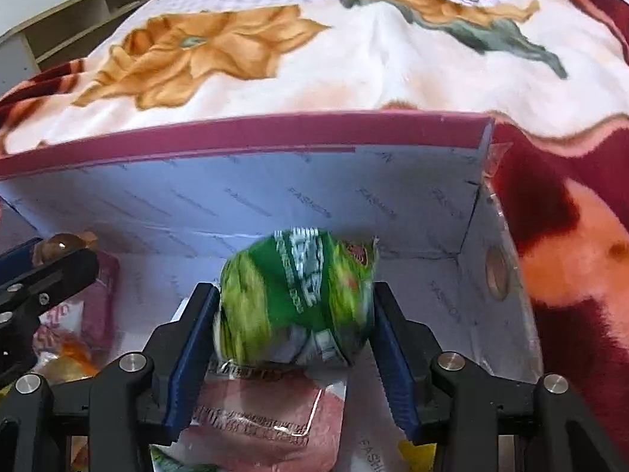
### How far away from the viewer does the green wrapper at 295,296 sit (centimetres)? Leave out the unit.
9.9

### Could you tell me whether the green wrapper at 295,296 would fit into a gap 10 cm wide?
yes

